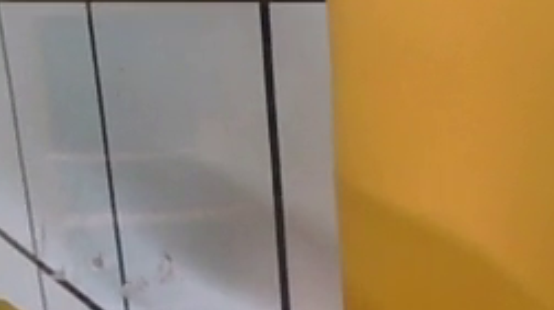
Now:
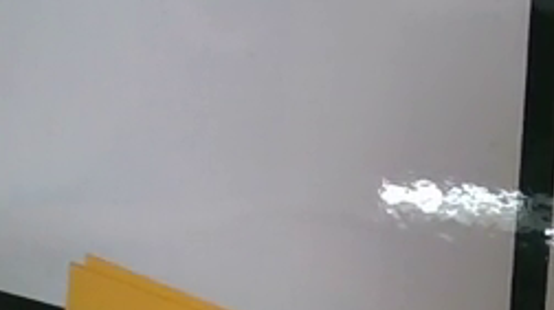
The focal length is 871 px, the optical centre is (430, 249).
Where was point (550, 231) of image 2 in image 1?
out of view
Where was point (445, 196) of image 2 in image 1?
out of view
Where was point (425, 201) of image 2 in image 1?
out of view
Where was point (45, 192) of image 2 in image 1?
out of view
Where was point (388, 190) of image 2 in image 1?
out of view
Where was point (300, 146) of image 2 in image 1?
out of view
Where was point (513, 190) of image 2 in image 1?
out of view
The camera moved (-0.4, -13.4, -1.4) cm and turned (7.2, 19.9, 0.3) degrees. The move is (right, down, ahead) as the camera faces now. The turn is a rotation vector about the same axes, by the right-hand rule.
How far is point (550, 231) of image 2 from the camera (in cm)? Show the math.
Same point in image 1: out of view, so can't triangulate
Depth by eye ≈ 8.7 cm
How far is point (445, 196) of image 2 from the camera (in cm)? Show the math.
Same point in image 1: out of view, so can't triangulate
Depth by eye ≈ 9.3 cm
